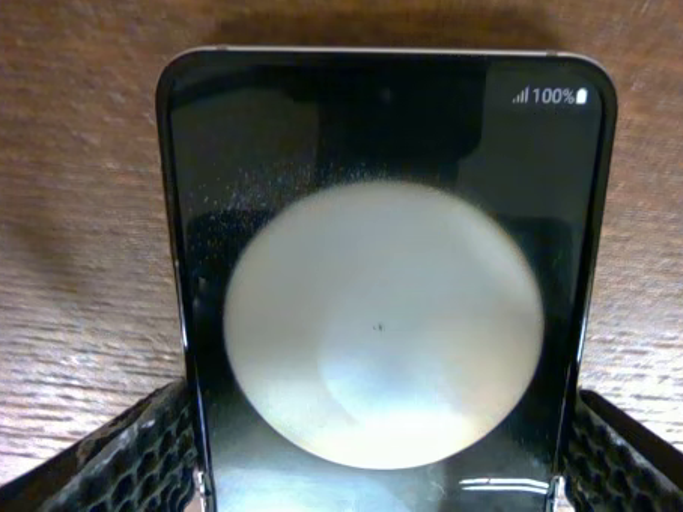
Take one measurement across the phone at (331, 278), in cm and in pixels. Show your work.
Real span ≈ 6.7 cm
Edges: (176, 277), (590, 282)
Span in pixels = √((590 − 176)² + (282 − 277)²) = 414 px
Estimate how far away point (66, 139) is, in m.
0.083
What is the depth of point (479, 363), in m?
0.081
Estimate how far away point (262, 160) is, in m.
0.073
